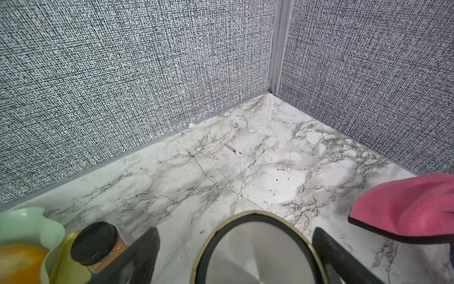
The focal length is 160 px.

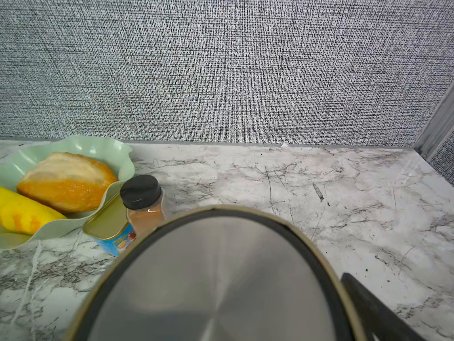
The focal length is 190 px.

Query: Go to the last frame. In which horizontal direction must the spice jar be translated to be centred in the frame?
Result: right
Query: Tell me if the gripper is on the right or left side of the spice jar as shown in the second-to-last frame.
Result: right
